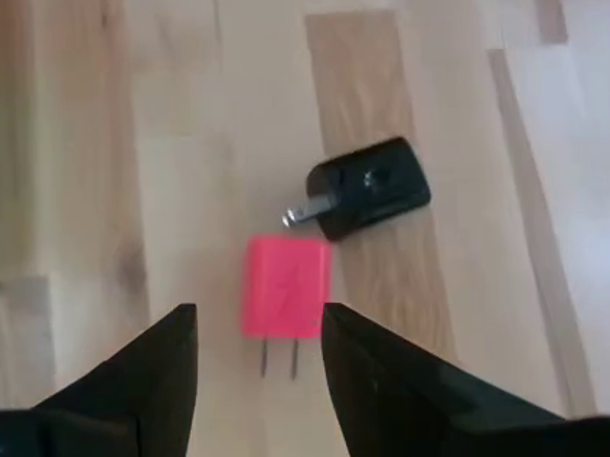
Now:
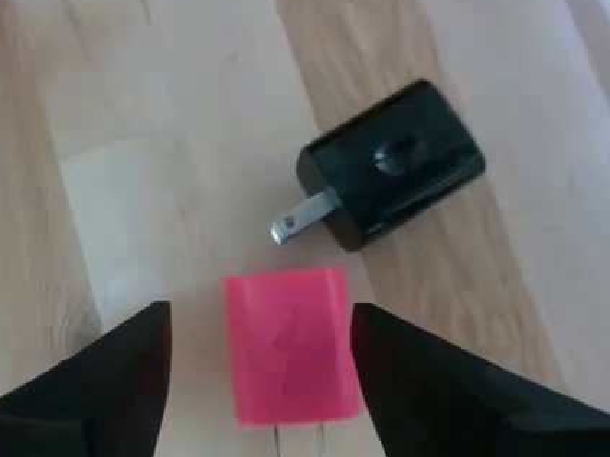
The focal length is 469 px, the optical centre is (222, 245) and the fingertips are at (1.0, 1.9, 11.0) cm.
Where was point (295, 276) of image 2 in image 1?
[300, 245]
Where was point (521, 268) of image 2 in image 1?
[442, 275]
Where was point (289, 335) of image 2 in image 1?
[289, 279]
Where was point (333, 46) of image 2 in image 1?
[345, 100]
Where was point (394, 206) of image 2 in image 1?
[369, 215]
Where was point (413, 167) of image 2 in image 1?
[385, 190]
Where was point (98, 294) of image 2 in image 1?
[147, 238]
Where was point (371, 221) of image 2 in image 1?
[352, 222]
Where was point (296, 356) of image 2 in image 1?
[292, 293]
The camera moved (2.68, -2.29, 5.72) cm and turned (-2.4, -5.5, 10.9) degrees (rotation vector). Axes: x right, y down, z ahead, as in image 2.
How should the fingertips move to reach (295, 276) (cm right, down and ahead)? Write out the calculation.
Match in image 1: (300, 245)
Lens distortion: small
With the camera's turn undone = (300, 245) rotated by (2.4, 5.5, -10.9) degrees = (344, 206)
Shift in y = 206 - 276 = -70 px
Pixels from centre = 206 - 245 = -39 px
Depth = (focal length × move down - pixels from centre × move ahead) / shift = (469 × (-2.29) - (-39) × 5.72) / (-70) = (-1074.01 - (-223.08)) / (-70) = -850.93 / (-70) = 12.2 cm
Right of the camera = (x - centre x) × depth / focal length = (295 - 222) × 12.2 / 469 = 1.9 cm
Down from the camera = (y - centre y) × depth / focal length = (276 - 245) × 12.2 / 469 = 0.8 cm
Offset = (right, down, depth) - fingertips = (1.9, 0.8, 12.2) - (1.0, 1.9, 11.0) = (0.9, -1.1, 1.2) cm
Between the fingers? maybe
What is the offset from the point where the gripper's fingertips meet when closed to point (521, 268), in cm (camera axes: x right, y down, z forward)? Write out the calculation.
Match in image 1: (442, 275)
Lens distortion: small
With the camera's turn undone = (442, 275) rotated by (2.4, 5.5, -10.9) degrees = (499, 208)
Shift in y = 208 - 268 = -60 px
Pixels from centre = 208 - 245 = -37 px
Depth = (focal length × move down - pixels from centre × move ahead) / shift = (469 × (-2.29) - (-37) × 5.72) / (-60) = (-1074.01 - (-211.64)) / (-60) = -862.37 / (-60) = 14.4 cm
Right of the camera = (x - centre x) × depth / focal length = (521 - 222) × 14.4 / 469 = 9.2 cm
Down from the camera = (y - centre y) × depth / focal length = (268 - 245) × 14.4 / 469 = 0.7 cm
Offset = (right, down, depth) - fingertips = (9.2, 0.7, 14.4) - (1.0, 1.9, 11.0) = (8.2, -1.2, 3.4) cm
Between the fingers? no
